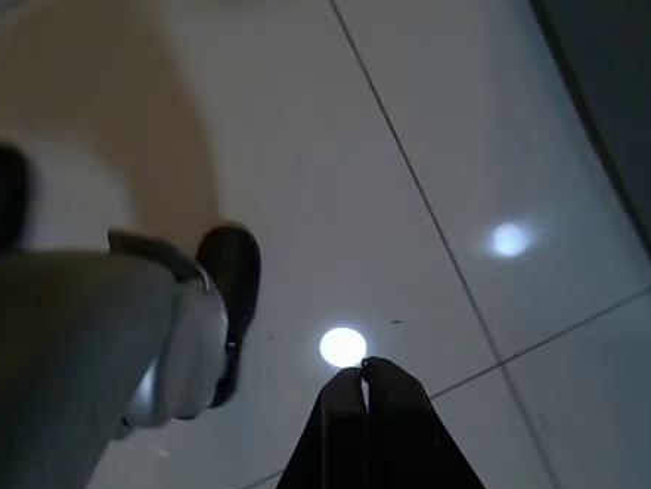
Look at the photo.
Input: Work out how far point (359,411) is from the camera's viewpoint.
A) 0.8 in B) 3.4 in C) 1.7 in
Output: B
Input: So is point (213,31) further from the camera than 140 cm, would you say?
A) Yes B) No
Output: B
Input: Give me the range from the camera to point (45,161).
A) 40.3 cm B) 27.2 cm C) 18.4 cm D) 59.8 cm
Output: D
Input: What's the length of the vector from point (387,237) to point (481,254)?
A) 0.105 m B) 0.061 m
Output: A
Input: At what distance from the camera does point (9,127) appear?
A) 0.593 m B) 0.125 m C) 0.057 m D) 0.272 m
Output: A
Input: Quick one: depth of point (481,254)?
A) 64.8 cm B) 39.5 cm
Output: A
